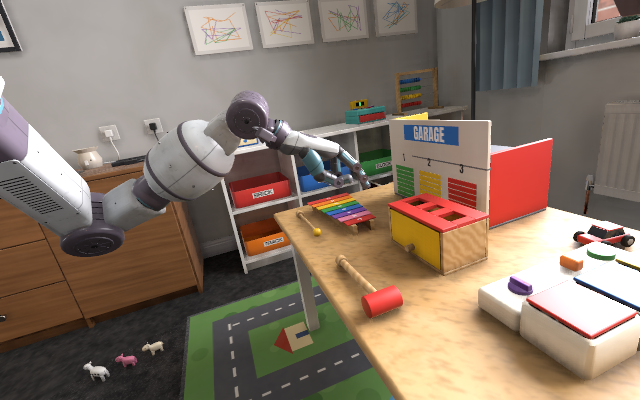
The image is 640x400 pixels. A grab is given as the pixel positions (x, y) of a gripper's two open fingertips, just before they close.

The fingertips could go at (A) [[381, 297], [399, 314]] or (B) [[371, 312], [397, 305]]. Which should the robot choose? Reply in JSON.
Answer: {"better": "A", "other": "too_narrow"}

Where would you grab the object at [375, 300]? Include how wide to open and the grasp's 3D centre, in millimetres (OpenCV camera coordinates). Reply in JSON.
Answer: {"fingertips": [[360, 312], [404, 302]], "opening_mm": 84, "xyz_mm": [114, 196, 554]}

